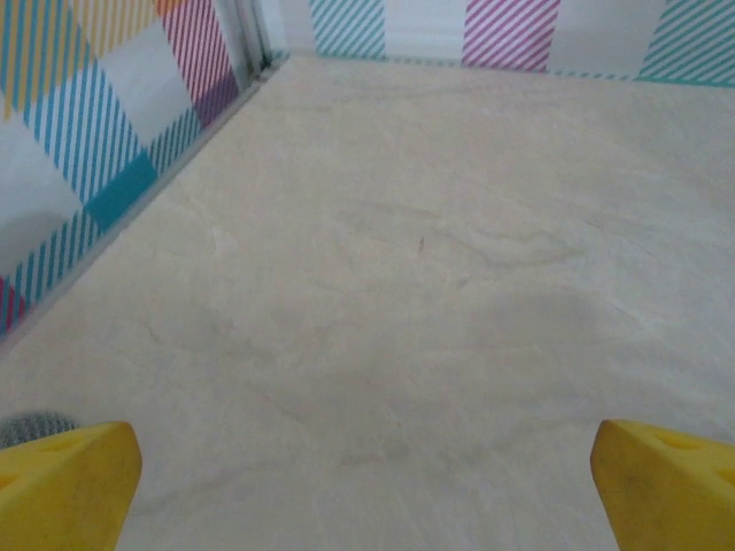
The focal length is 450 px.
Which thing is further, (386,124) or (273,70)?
(273,70)

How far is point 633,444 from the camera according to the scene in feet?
0.26

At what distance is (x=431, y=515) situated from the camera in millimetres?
198

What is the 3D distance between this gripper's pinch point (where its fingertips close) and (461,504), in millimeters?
133

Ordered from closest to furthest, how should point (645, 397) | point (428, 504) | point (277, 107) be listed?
point (428, 504)
point (645, 397)
point (277, 107)

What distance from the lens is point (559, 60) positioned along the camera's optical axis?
45.3 cm

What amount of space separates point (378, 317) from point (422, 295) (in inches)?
1.21

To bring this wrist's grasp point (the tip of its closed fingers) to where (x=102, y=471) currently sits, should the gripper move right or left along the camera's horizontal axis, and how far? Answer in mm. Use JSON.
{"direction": "left", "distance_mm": 48}

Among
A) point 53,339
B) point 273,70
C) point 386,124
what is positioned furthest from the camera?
point 273,70

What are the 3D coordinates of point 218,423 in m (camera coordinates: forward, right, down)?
(0.234, -0.074, 0.076)

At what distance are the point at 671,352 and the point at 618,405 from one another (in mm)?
47

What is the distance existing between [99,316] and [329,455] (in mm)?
179

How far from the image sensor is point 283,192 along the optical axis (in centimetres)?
35.4

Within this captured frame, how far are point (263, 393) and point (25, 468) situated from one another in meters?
0.18

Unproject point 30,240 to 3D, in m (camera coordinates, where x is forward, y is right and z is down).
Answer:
(0.350, -0.259, -0.029)

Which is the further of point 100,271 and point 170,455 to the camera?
point 100,271

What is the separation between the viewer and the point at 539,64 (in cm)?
46.3

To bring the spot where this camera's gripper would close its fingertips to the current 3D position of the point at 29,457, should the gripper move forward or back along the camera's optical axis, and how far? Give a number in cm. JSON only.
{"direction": "back", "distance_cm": 1.9}

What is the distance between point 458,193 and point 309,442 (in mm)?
207

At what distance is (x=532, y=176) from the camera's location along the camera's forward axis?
34.2cm

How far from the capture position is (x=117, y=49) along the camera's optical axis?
389 mm

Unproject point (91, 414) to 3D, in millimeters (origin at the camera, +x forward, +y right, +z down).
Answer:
(243, -147, 75)

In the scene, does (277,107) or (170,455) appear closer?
(170,455)

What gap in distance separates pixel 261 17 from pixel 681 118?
1.467 feet

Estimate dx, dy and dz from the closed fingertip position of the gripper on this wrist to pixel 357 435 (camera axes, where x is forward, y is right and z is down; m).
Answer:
(0.131, -0.002, 0.044)

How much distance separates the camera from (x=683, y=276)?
0.882ft

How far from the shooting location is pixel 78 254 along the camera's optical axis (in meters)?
0.39
